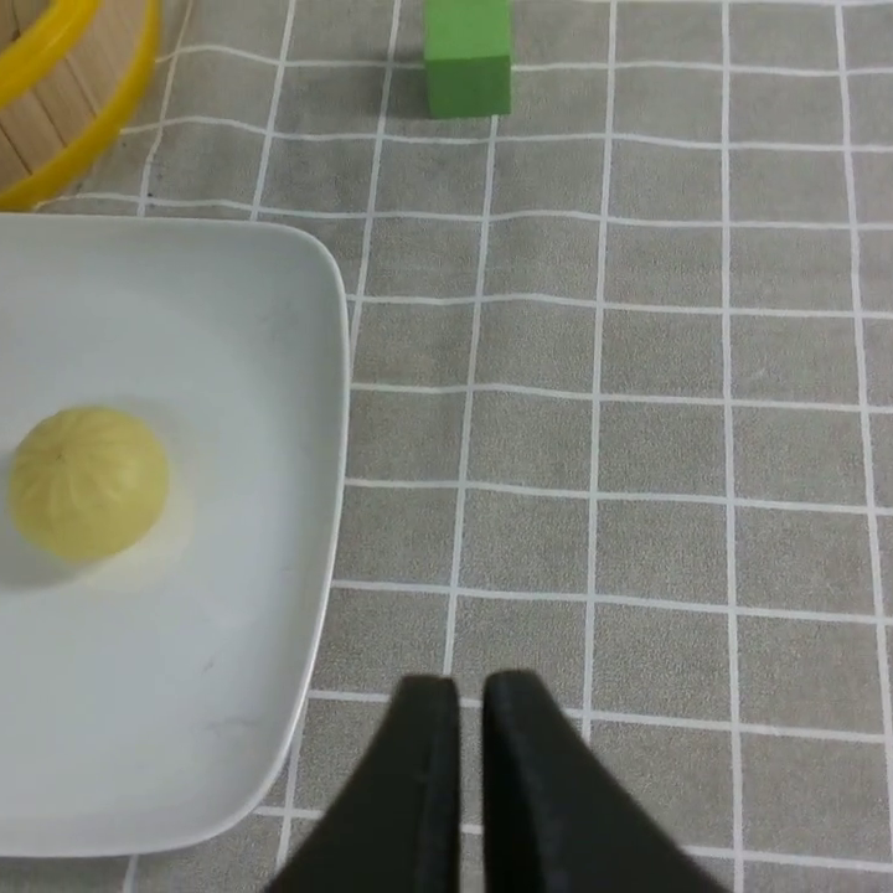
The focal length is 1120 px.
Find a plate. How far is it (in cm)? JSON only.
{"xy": [65, 727], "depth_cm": 38.6}
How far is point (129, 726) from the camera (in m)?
0.385
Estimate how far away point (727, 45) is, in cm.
49.4
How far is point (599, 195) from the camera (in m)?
0.464
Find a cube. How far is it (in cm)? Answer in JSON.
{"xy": [468, 60], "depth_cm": 45.9}
